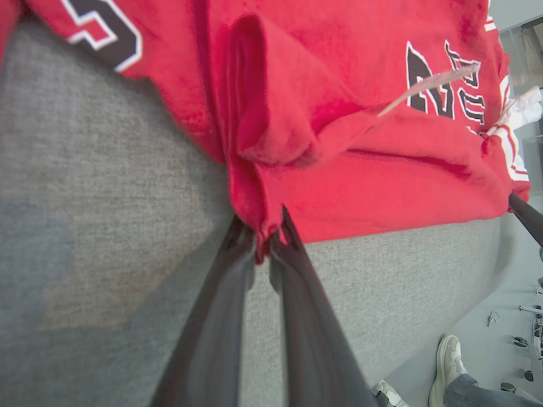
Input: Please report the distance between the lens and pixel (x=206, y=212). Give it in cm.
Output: 8.8 cm
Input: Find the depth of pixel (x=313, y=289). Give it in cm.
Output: 7.0 cm
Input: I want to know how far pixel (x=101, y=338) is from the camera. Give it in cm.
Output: 7.1 cm
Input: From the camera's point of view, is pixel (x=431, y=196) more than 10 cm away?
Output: yes
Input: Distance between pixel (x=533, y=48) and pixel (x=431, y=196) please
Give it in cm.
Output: 434.0 cm
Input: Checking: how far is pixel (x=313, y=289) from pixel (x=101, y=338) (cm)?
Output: 5.8 cm
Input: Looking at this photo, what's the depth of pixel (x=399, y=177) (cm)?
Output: 15.7 cm
